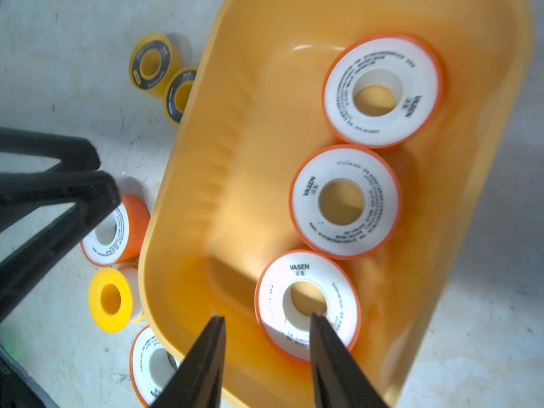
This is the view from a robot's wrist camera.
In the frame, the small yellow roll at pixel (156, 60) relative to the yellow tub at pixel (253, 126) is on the left.
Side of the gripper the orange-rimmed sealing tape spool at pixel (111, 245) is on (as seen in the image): left
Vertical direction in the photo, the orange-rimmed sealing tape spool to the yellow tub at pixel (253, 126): up.
